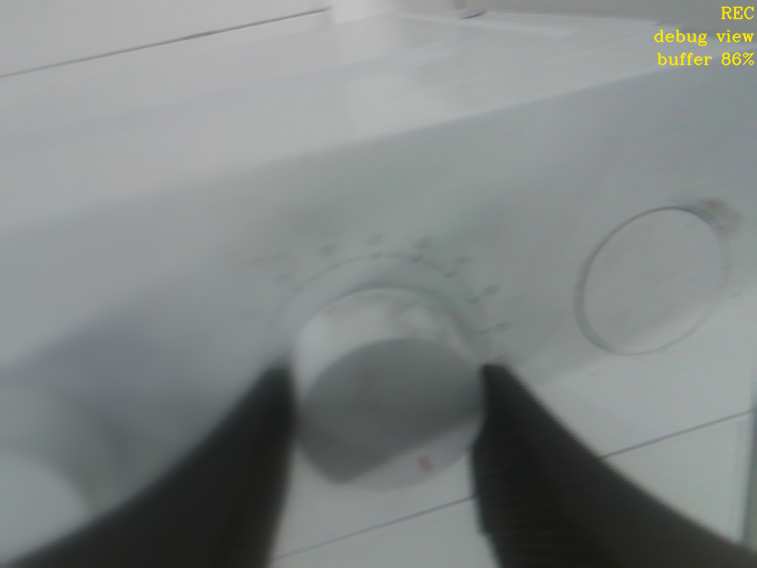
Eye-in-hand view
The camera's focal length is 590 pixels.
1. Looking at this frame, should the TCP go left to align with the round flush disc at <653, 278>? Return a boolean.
False
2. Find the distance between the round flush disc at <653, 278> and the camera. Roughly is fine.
5 inches
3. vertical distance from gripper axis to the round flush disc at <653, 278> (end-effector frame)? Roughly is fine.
Up: 1 inch
